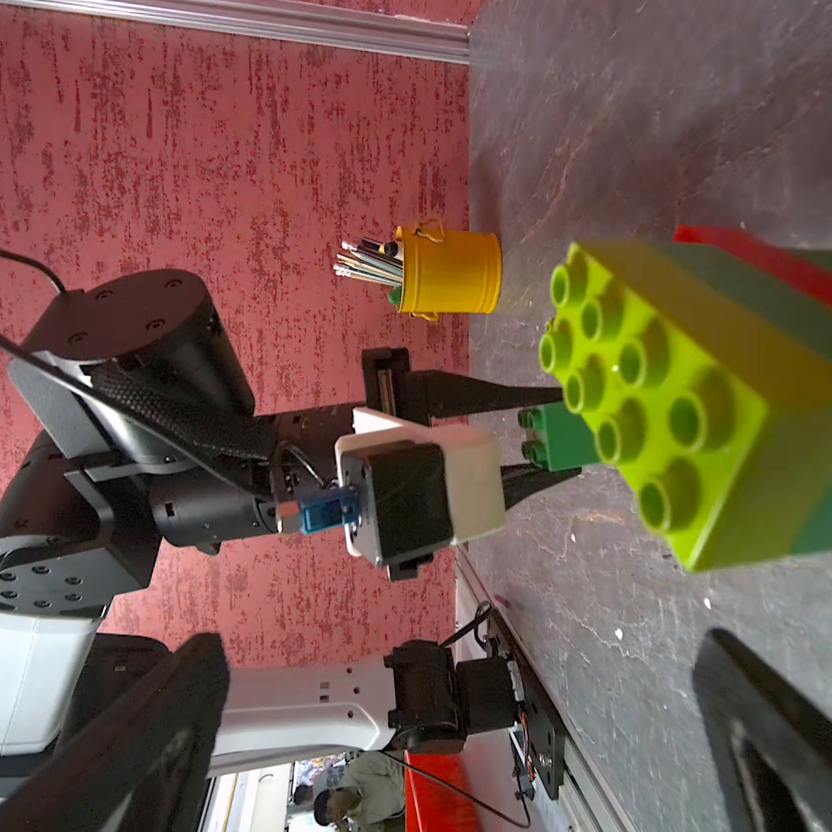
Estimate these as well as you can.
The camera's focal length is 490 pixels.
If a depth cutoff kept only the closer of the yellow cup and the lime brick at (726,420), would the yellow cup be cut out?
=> yes
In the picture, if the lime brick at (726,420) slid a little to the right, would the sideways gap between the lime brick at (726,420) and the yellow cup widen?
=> yes
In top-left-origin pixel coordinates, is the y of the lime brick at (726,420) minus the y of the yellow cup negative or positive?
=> positive
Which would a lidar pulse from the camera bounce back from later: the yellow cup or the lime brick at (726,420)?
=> the yellow cup
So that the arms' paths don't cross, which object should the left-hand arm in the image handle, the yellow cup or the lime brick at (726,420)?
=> the yellow cup
